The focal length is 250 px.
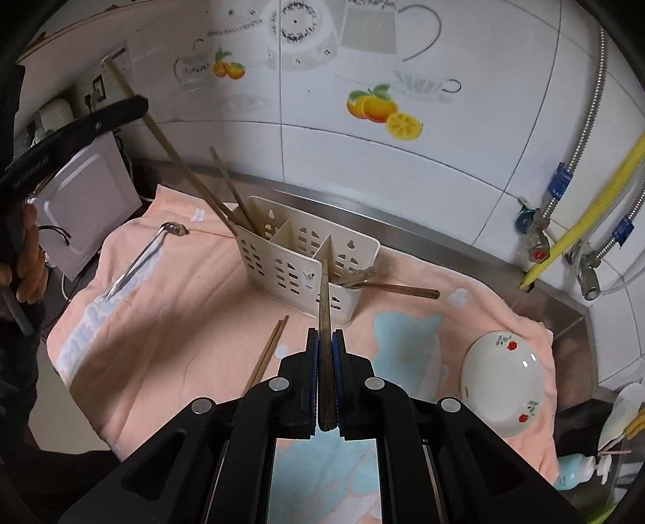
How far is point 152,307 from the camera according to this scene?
374 mm

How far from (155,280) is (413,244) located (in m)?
0.471

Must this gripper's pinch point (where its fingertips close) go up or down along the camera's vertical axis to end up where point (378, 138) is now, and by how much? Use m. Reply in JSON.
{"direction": "up", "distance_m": 0.213}

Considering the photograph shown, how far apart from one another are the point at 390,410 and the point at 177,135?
0.581m

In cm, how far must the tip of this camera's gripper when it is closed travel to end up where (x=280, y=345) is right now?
24.5

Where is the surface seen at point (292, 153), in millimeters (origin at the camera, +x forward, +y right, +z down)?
(355, -47, -189)

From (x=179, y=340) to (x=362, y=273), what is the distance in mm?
303

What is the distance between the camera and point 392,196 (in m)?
0.343

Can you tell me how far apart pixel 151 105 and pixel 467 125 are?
59.4 centimetres

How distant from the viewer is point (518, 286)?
0.315 meters

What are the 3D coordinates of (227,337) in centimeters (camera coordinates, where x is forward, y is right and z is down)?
(35.6, -14.6, 9.8)

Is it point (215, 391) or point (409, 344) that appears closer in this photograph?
point (215, 391)

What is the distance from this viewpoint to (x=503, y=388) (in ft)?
0.979

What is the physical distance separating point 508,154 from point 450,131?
81mm

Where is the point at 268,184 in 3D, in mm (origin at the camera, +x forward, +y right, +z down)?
(405, -93, -157)

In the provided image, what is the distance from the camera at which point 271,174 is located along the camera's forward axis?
0.404m

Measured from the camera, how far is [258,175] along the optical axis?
0.416 metres

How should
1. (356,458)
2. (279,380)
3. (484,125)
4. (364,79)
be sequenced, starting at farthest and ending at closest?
(356,458), (364,79), (484,125), (279,380)

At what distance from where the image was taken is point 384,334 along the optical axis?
14.70 inches

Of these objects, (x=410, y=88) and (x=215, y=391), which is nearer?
(x=410, y=88)

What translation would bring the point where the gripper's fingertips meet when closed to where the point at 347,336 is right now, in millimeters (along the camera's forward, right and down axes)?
(240, 38, 59)

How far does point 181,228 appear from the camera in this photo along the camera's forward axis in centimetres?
46.1

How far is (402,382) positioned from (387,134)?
1.129 ft

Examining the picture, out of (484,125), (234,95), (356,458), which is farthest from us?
(234,95)

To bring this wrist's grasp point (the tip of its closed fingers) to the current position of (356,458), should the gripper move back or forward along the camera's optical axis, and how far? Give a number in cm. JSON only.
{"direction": "forward", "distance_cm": 13.1}

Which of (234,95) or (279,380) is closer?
(279,380)

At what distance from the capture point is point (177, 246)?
45.4 cm
